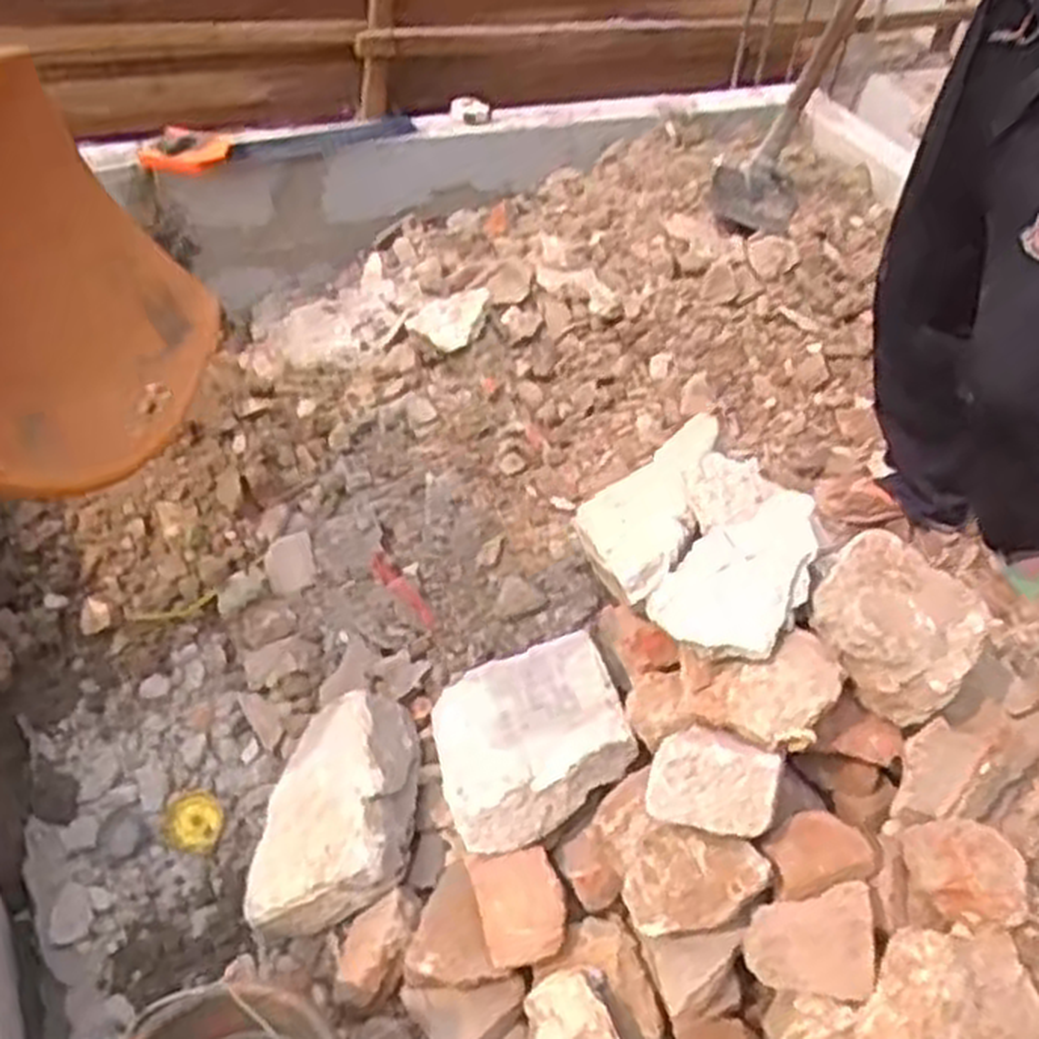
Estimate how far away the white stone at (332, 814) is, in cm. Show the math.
Edge pixels: (365, 690), (290, 937)
True size ≈ 28.5 cm
Size in pixels = sqrt((365 - 290)^2 + (937 - 690)^2) = 258 px
Focal length ≈ 1060 px
Distance from the camera = focal length * true size / size in pixels = 1060 * 28.5 / 258 = 117.1 cm
